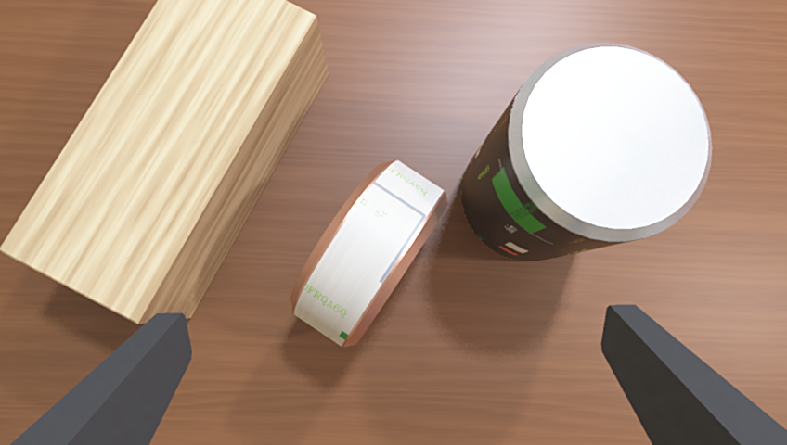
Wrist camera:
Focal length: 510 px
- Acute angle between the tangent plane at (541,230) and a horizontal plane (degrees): 90
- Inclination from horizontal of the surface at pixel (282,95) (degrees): 90
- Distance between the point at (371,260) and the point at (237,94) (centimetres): 10
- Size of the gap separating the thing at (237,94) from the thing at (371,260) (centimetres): 5
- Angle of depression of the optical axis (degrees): 82
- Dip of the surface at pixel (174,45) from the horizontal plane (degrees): 0
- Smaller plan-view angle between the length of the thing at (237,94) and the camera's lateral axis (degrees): 63
